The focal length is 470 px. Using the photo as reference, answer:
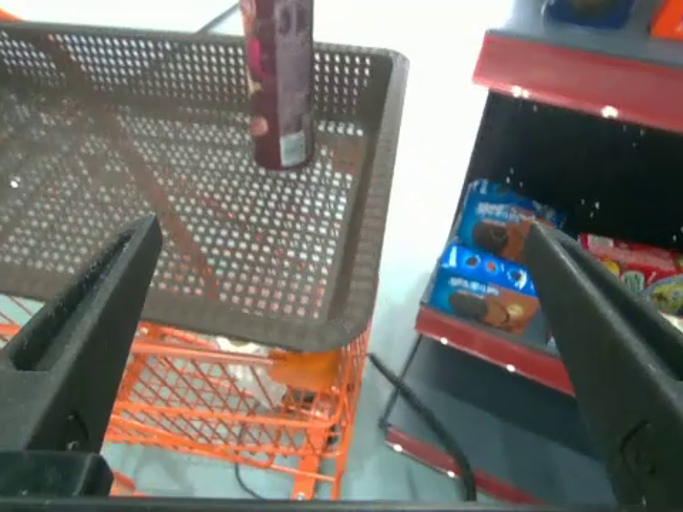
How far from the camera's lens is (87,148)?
503mm

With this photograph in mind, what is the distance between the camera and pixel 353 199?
1.500 feet

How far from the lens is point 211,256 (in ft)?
1.361

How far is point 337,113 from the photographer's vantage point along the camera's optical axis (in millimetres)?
529

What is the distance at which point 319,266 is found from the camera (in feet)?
1.352

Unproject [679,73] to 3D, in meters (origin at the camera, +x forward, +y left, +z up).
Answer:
(0.358, -0.244, 0.133)

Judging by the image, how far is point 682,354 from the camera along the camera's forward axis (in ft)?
0.296

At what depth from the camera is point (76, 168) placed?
0.484m

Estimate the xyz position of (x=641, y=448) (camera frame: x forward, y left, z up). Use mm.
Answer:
(87, -53, -35)

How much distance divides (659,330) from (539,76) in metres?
0.355

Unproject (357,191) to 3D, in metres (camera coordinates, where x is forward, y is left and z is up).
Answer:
(0.464, -0.015, 0.064)

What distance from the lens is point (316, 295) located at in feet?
1.294

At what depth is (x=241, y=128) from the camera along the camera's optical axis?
52.5cm
